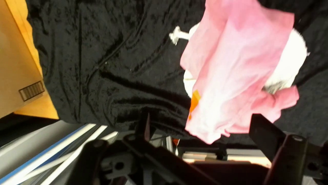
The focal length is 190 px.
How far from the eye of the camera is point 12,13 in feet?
1.798

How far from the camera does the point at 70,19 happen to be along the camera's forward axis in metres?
0.498

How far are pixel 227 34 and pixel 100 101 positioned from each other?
44.5cm

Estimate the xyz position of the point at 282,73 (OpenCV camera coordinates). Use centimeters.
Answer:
(23.1, -3.9, 36.7)

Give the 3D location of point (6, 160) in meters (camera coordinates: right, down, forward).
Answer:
(-0.978, 0.416, 1.164)

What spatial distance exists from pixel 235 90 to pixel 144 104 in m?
0.283

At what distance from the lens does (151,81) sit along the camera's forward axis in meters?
0.500

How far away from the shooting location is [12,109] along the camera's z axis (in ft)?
1.767

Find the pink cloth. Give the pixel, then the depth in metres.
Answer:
(235,59), 0.283 metres

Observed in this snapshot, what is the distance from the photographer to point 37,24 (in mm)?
533

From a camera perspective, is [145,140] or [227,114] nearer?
[145,140]

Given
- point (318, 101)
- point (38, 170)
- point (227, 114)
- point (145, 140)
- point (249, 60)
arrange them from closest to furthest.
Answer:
point (145, 140)
point (249, 60)
point (227, 114)
point (318, 101)
point (38, 170)

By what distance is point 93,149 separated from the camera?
0.331 ft

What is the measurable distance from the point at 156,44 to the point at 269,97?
0.271 metres

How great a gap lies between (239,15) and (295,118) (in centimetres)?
29.9

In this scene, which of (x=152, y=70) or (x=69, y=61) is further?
(x=69, y=61)

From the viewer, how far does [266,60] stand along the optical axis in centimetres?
29.7

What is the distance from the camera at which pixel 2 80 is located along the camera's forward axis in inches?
20.20
